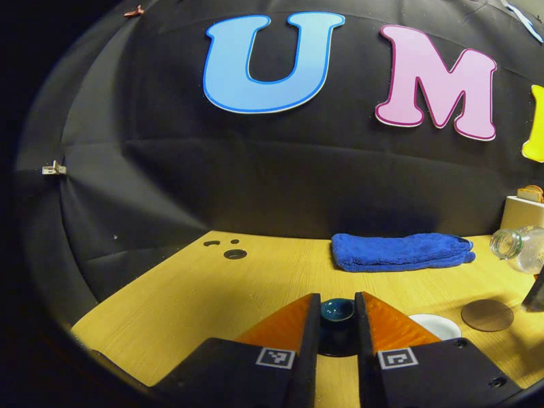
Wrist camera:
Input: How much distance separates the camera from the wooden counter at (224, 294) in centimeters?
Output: Around 34.7 cm.
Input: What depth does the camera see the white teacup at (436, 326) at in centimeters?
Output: Around 17.4 cm.
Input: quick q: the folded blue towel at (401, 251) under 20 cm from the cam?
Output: Nope.
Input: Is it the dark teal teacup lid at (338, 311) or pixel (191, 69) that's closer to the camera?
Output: The dark teal teacup lid at (338, 311).
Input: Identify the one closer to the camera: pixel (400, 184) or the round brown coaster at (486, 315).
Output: The round brown coaster at (486, 315).
